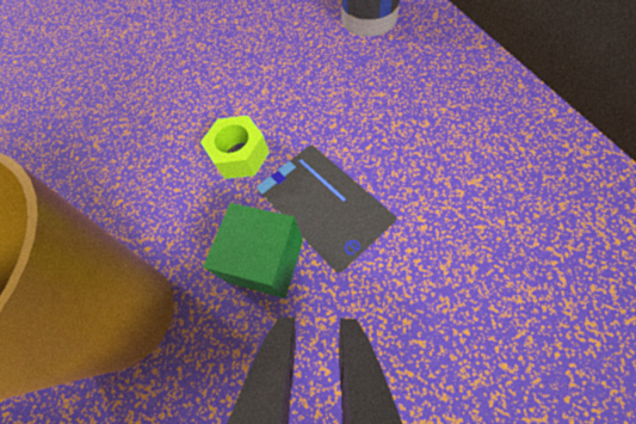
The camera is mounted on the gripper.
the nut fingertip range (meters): 0.160
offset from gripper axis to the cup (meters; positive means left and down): (+0.085, -0.039)
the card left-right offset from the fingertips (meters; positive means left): -0.005
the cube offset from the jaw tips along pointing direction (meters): 0.039
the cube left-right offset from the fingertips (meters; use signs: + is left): +0.033
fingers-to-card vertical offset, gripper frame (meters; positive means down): -0.007
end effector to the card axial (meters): 0.094
